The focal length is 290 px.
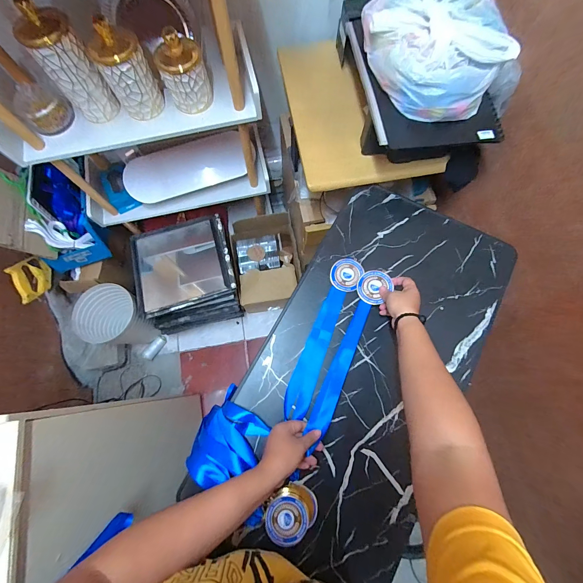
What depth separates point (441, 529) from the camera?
25.9 cm

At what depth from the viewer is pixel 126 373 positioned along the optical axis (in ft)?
4.265

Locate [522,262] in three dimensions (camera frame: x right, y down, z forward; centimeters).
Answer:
(52.5, -6.5, 65.7)

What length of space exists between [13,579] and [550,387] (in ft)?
3.457

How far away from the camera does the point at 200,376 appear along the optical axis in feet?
4.308

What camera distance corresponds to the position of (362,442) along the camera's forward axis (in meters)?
0.554

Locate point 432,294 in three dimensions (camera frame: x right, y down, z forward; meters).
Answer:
(0.306, 0.007, 0.626)

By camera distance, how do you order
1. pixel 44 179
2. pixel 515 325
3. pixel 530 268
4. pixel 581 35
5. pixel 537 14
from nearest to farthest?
pixel 581 35 → pixel 537 14 → pixel 530 268 → pixel 515 325 → pixel 44 179

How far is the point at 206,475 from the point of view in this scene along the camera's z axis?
0.540 m

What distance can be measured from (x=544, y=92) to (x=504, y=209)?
220 millimetres

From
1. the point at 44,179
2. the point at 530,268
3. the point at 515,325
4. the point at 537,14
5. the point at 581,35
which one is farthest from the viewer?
the point at 44,179

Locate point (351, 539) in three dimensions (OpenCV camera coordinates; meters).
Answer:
(0.106, 0.440, 0.513)

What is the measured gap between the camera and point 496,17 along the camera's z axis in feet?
1.718

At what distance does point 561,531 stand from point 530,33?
107.1cm

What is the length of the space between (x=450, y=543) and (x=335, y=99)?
867 millimetres

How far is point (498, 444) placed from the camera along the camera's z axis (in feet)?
2.705

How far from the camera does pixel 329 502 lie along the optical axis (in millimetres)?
528

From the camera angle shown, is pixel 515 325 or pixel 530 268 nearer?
pixel 530 268

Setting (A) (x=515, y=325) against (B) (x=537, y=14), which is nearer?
(B) (x=537, y=14)

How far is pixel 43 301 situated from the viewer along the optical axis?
115.0 cm

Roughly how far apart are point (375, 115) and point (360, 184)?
0.487 ft

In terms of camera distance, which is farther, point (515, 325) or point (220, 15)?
point (515, 325)

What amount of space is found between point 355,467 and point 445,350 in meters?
0.293
